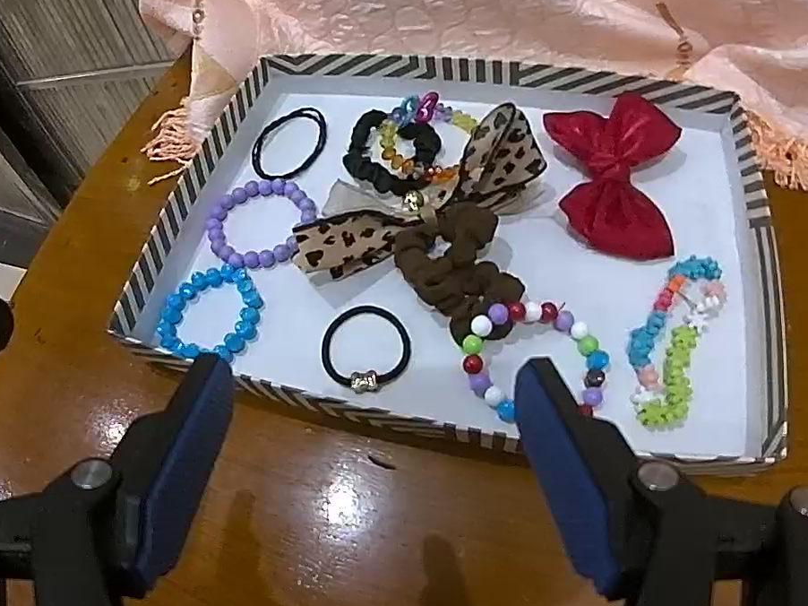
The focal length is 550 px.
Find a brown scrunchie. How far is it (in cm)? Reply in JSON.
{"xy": [455, 283], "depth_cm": 25.6}
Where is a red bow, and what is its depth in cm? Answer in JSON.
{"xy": [609, 214], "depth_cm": 27.1}
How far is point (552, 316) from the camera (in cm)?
25.2
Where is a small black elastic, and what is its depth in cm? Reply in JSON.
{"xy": [301, 113], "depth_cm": 38.1}
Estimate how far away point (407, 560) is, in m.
0.203
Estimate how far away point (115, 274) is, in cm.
33.7
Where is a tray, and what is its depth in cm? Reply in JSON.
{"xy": [709, 190], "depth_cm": 28.3}
